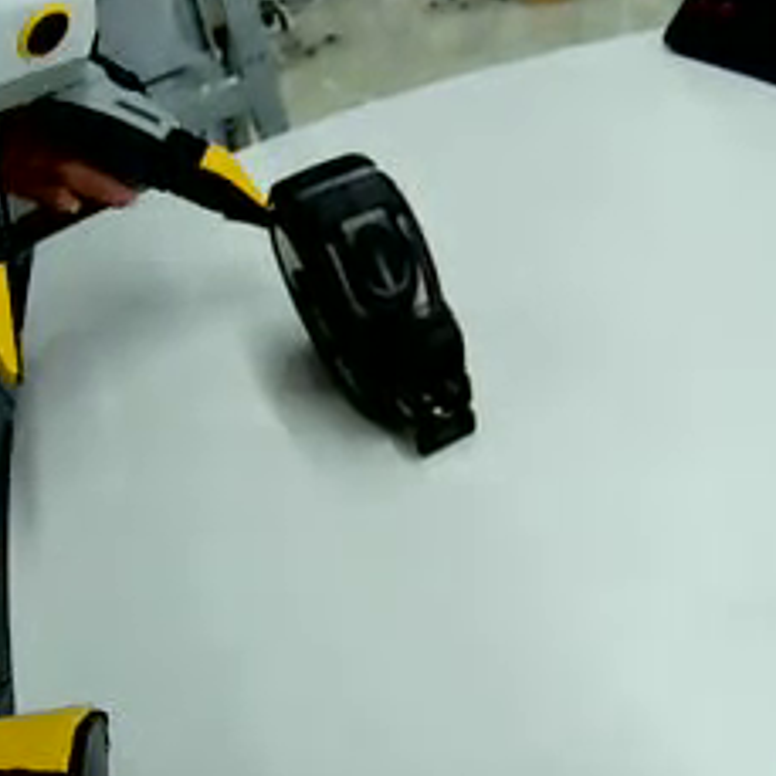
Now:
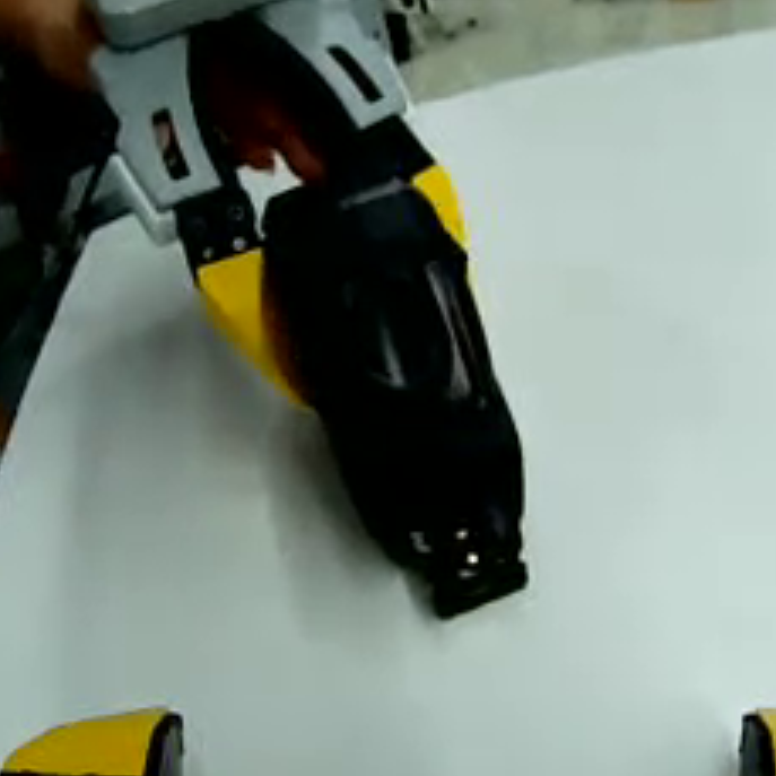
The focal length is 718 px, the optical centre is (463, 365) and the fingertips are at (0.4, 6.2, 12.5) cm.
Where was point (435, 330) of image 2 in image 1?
[409, 253]
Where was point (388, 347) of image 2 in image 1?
[383, 268]
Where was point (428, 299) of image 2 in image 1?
[401, 235]
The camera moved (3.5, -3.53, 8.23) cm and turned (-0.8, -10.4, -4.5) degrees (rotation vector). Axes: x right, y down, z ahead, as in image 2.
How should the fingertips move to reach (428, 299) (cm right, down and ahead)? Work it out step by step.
In image 1: (401, 235)
Lens distortion: small
Corrected for the turn = (401, 235) rotated by (0.8, 10.4, 4.5) degrees = (542, 225)
Disparity in x = 542 − 428 = 114 px
Pixels from centre = 542 − 463 = 79 px
Depth = (focal length × move right − pixels from centre × move ahead) / disparity = (718 × 3.5 − 79 × 8.23) / 114 = (2513 − 650.17) / 114 = 1862.83 / 114 = 16.3 cm
Right of the camera = (x − centre x) × depth / focal length = (428 − 463) × 16.3 / 718 = -0.8 cm
Down from the camera = (y − centre y) × depth / focal length = (299 − 365) × 16.3 / 718 = -1.5 cm
Offset = (right, down, depth) − fingertips = (-0.8, -1.5, 16.3) − (0.4, 6.2, 12.5) = (-1.2, -7.7, 3.8) cm
Would closing now pinch that exact spot? no
